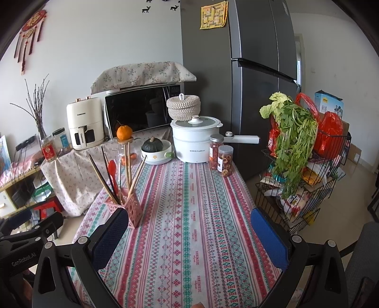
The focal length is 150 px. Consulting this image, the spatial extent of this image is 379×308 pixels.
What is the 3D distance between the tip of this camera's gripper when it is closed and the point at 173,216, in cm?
32.7

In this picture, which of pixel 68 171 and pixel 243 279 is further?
pixel 68 171

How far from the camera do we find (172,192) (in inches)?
20.82

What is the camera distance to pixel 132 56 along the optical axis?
79.4 centimetres

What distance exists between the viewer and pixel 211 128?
23.33 inches

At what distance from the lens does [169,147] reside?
0.685 m

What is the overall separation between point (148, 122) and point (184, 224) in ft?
2.083

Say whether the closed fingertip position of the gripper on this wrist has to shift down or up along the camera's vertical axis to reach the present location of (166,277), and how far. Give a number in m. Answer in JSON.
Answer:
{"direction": "down", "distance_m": 0.213}

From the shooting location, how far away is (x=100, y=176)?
0.358 metres

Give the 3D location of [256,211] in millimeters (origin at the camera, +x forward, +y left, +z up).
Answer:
(97, -49, -33)

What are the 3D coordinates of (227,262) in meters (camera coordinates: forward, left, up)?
(0.281, -0.087, -0.226)

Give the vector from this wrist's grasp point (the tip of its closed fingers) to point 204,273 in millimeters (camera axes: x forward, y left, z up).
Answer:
(135, -30, -204)

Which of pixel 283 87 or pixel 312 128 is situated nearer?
pixel 312 128

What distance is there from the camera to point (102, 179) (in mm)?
360

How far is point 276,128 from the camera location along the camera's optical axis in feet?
1.591

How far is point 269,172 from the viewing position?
0.659m

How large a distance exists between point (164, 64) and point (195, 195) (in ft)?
2.331

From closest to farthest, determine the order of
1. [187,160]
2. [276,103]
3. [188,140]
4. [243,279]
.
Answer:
[243,279] → [276,103] → [188,140] → [187,160]

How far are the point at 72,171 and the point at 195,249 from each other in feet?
2.738

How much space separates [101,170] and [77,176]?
17.1 cm

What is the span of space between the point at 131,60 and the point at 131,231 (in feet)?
3.633

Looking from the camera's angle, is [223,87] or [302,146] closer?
[302,146]

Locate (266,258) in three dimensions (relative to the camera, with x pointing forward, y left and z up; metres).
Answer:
(0.270, -0.185, -0.223)

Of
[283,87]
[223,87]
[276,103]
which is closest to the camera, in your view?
[276,103]

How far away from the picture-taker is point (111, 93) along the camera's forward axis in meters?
0.612

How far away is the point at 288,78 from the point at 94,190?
164.1 cm

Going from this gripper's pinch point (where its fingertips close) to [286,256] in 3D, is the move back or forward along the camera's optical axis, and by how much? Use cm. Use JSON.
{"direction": "back", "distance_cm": 7.5}
